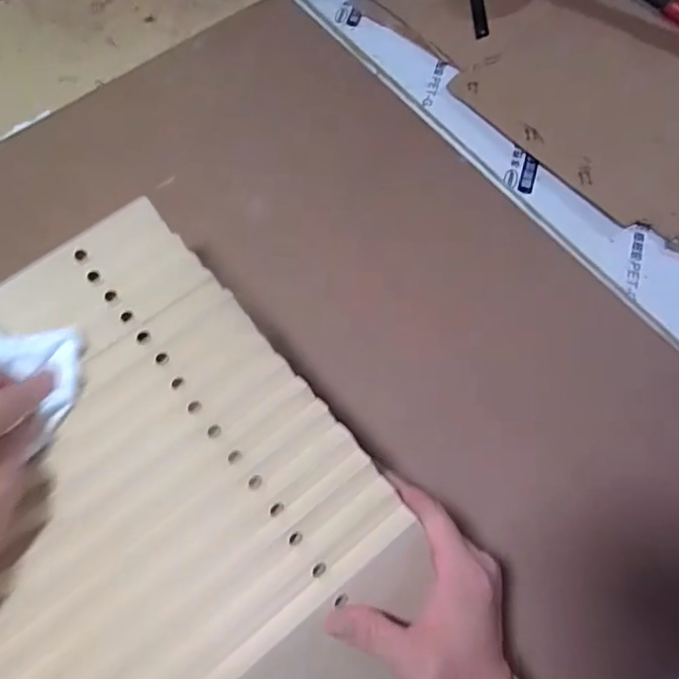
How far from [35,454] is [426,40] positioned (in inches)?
24.03

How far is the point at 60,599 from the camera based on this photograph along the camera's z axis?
0.314 meters

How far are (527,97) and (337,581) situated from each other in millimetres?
571

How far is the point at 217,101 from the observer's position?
1.992 ft

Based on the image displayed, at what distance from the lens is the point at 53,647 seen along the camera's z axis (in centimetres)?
30.6

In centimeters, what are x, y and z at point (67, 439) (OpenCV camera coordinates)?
(-16.7, 6.2, 34.5)

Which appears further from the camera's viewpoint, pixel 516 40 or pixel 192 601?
pixel 516 40

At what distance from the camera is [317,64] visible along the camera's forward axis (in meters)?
0.634

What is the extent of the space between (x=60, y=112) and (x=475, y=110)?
45.8cm

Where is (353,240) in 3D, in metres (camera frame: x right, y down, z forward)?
(0.014, -0.101, 0.573)

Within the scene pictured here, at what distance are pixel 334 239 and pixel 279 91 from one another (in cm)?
19.2

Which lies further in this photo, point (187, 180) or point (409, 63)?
point (409, 63)

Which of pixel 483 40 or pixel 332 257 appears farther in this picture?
pixel 483 40

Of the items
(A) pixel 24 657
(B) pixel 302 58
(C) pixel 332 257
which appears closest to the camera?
(A) pixel 24 657

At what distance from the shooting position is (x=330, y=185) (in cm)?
58.2

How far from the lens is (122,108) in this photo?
591mm

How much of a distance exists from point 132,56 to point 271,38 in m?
0.163

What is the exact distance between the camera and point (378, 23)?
0.681m

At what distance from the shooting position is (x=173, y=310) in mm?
380

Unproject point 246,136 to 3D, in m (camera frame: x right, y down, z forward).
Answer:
(-0.099, -0.217, 0.595)

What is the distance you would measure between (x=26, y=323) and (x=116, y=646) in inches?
8.11

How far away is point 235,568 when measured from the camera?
321 mm

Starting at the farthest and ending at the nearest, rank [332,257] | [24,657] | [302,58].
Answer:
[302,58] → [332,257] → [24,657]
